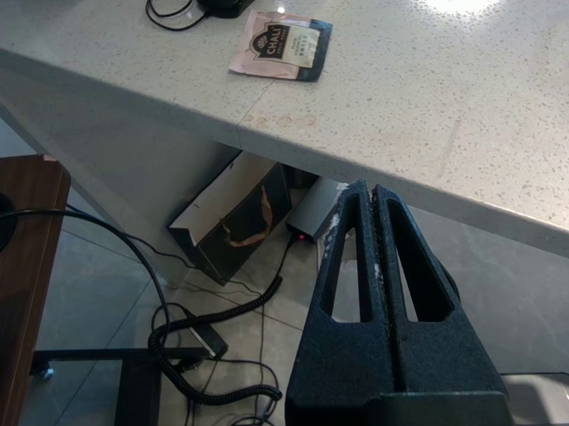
What's the distance to the point at (31, 120) from the camera position (centimetres)?
Answer: ~64cm.
What's the distance to the point at (413, 0) from the camera position (centimetres)?
Answer: ~45cm.
What's the distance to the point at (273, 209) from the camera position (centimetres)?
Answer: ~115cm.
What's the distance to the point at (360, 79) from the camera position (centimetres)?
Answer: ~40cm.
What's the distance to the point at (523, 17) from the camera position (centimetres)?
Answer: ~42cm.
